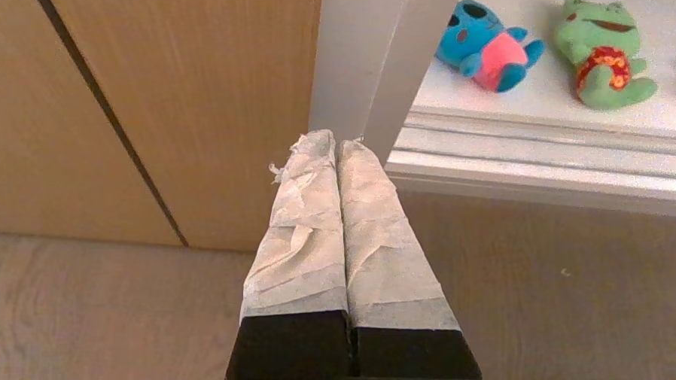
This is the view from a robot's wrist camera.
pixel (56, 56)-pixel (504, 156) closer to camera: pixel (56, 56)
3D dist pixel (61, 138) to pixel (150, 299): 0.339 m
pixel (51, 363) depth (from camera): 0.616 m
